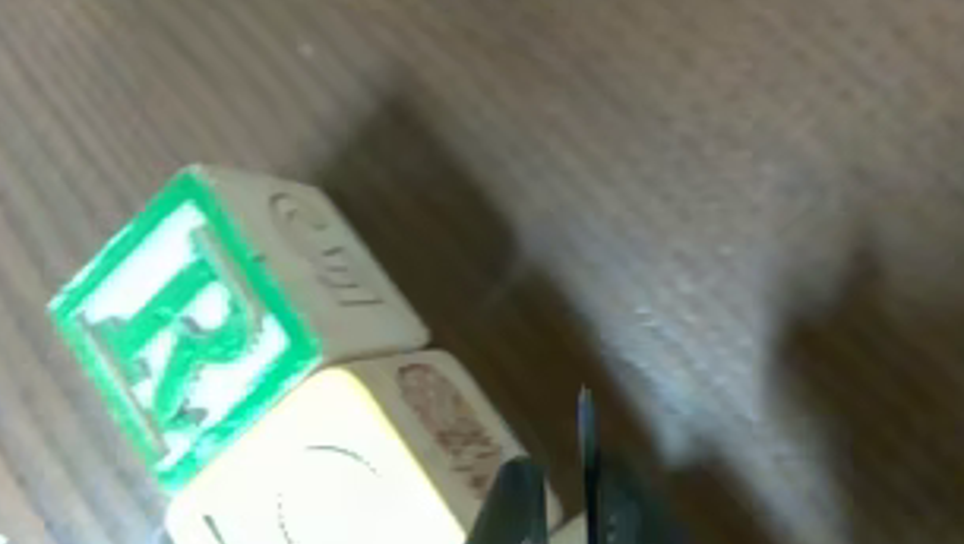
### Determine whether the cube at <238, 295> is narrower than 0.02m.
No

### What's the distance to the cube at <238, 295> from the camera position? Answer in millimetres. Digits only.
120

